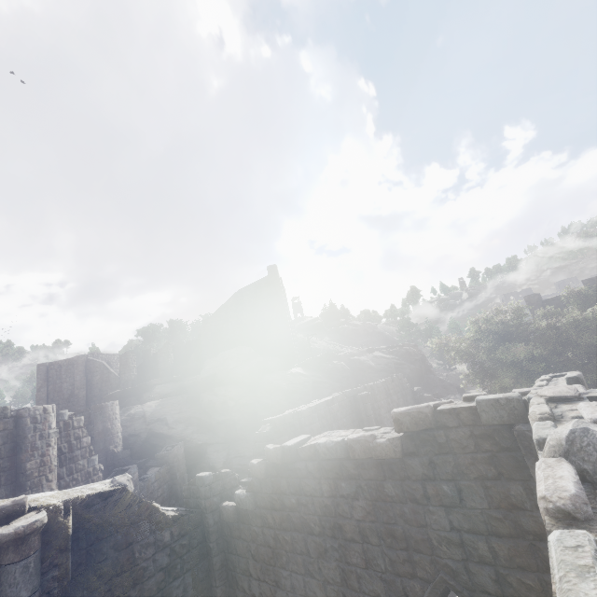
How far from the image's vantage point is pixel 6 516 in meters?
5.97

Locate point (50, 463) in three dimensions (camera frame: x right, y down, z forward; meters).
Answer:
(-10.14, 6.74, 12.22)

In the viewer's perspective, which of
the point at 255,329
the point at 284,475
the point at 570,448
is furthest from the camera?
the point at 255,329

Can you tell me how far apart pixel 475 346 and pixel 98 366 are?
1620 inches

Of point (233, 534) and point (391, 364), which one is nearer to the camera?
point (233, 534)

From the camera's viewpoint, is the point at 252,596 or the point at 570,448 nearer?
the point at 570,448

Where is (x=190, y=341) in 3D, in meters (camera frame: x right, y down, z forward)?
(-14.83, 5.97, 41.09)

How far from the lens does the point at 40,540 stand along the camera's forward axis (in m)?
5.96

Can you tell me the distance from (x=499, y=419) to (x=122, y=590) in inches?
358

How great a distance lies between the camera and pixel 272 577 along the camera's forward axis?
7.50 metres

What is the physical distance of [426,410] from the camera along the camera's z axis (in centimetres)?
541

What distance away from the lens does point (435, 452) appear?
5402mm

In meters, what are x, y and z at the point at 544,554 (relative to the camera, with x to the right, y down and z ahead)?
(3.63, 3.79, 4.41)

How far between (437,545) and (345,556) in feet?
6.98

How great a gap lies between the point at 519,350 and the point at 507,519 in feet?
65.7

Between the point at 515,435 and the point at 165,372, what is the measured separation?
36.4 meters

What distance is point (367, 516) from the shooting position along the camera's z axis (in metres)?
6.12

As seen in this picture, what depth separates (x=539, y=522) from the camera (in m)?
4.47

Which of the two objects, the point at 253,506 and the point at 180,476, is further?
the point at 180,476

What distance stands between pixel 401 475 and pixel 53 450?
14.2m

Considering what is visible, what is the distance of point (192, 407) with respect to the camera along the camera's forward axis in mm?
27156

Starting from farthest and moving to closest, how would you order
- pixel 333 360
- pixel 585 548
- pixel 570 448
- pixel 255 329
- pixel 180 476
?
pixel 255 329 > pixel 333 360 > pixel 180 476 > pixel 570 448 > pixel 585 548

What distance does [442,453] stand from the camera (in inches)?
210
